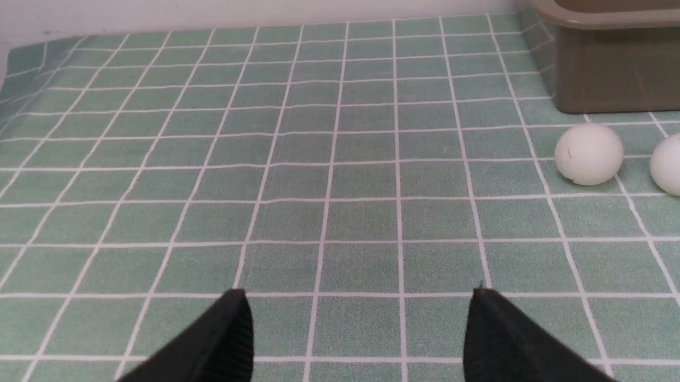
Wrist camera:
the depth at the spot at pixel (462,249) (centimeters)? about 30.5 centimeters
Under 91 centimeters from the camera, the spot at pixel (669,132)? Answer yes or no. yes
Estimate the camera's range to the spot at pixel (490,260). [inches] about 11.7 inches
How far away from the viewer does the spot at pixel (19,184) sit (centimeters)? about 38.5 centimeters
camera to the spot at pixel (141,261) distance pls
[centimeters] about 31.8 centimeters
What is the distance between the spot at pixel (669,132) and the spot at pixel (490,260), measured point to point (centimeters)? about 18.8 centimeters
